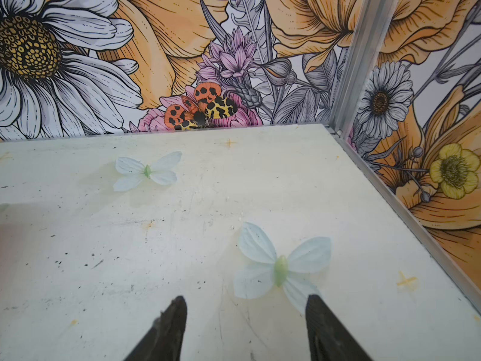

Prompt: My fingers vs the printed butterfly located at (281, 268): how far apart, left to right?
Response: 3.6cm to the right

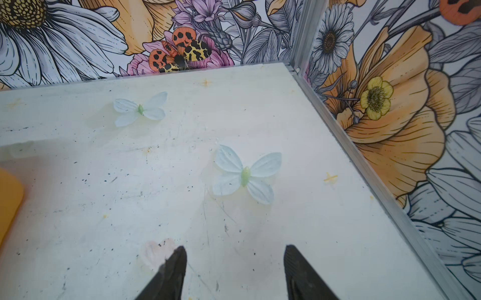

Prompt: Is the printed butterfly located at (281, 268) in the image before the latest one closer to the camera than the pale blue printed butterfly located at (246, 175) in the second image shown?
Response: yep

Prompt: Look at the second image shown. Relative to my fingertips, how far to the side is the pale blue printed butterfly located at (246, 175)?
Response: 1.5cm to the right

